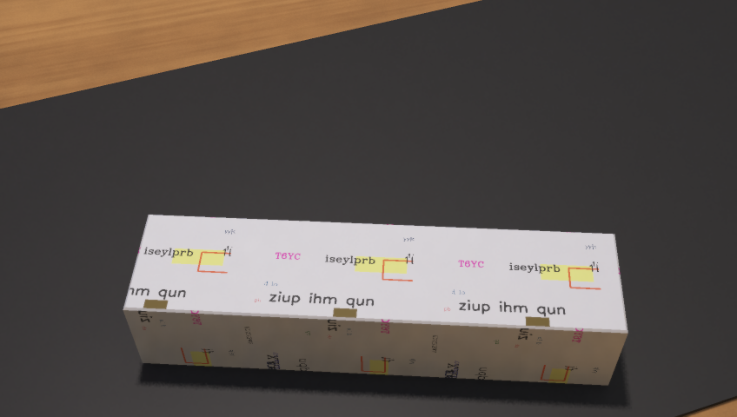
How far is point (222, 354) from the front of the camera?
0.375 meters

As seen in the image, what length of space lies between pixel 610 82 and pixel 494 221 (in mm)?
113

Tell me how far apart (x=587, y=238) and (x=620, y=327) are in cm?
4.2

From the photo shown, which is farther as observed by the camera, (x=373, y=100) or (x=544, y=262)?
(x=373, y=100)

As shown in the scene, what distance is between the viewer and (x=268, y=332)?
36.0 centimetres

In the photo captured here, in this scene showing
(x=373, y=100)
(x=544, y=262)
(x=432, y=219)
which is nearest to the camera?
(x=544, y=262)

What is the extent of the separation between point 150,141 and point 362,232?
0.468ft

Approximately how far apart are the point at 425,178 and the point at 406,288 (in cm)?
10.0

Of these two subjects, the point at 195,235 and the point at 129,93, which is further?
the point at 129,93

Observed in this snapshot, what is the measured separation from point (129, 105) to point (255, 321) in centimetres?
17.5

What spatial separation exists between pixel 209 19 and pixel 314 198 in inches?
5.76

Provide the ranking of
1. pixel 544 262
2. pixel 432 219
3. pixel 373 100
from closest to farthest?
pixel 544 262 < pixel 432 219 < pixel 373 100

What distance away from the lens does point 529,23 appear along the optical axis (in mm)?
519

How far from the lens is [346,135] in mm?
466

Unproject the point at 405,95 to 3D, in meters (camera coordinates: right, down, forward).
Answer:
(0.019, -0.057, 0.483)

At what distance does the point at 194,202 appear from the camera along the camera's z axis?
439 mm

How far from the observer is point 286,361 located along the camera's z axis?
1.235 ft

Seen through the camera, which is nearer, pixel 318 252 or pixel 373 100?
pixel 318 252

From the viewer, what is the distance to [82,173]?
45.1 centimetres

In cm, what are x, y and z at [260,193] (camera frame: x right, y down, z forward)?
(-5.0, -0.7, 44.2)

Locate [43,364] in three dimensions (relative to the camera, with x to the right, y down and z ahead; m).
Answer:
(-0.131, 0.063, 0.385)

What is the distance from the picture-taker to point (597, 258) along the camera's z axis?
0.367 metres

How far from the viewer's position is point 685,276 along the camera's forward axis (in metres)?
0.410
